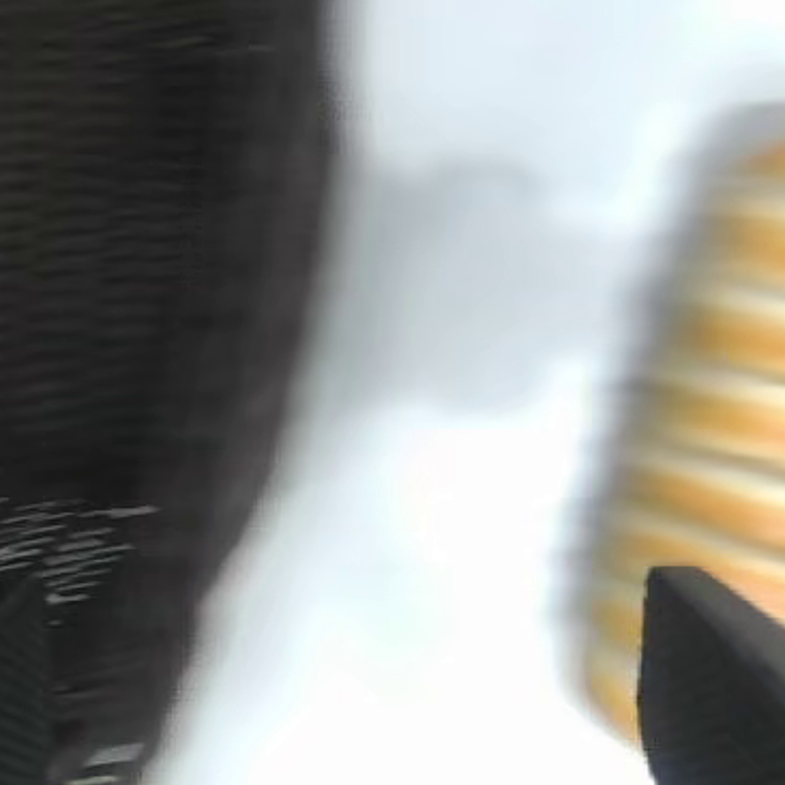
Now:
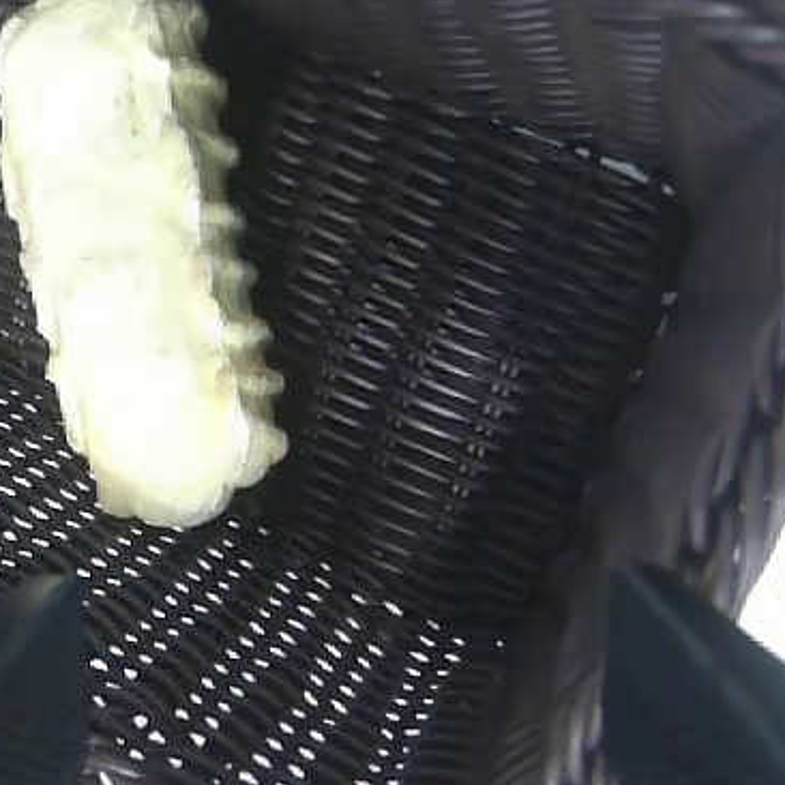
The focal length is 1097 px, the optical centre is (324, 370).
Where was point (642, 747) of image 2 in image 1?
on the gripper
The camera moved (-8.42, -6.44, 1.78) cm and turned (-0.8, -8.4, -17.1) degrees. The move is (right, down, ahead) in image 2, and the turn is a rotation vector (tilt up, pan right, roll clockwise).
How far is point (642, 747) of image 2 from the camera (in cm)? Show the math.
Match in image 1: it moves with the camera, so can't triangulate
Depth by eye ≈ 10.9 cm
